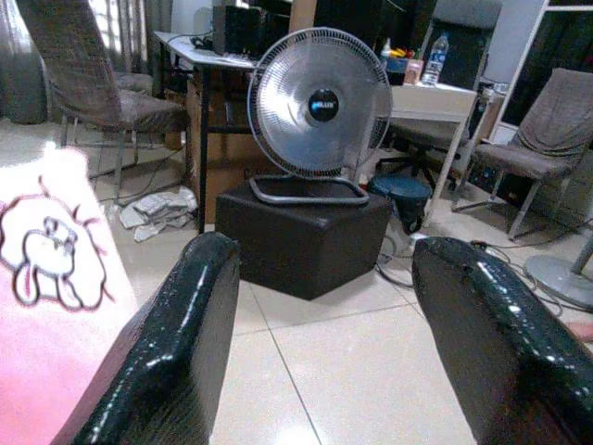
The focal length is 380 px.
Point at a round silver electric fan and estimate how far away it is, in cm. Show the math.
Location: (320, 92)
Opposite edges: (248, 115), (389, 117)
Apparent span = sqrt((389 - 248)^2 + (117 - 115)^2) = 141 px
Actual span: about 43.0 cm
Distance from the camera = focal length * actual span / apparent span = 380 * 43.0 / 141 = 115.9 cm
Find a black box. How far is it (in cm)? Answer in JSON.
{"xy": [324, 238], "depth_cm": 110.3}
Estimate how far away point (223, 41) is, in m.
1.31
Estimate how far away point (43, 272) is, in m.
0.21
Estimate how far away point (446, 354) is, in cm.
8.8
